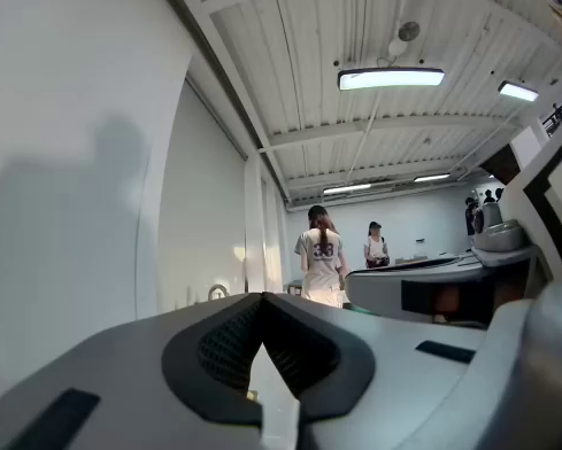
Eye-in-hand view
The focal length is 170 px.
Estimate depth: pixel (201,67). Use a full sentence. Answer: Pixel (201,67) lies at roughly 1.02m from the camera.
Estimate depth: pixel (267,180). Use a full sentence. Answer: Pixel (267,180) lies at roughly 3.61m from the camera.
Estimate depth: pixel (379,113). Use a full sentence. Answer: Pixel (379,113) lies at roughly 2.26m from the camera.
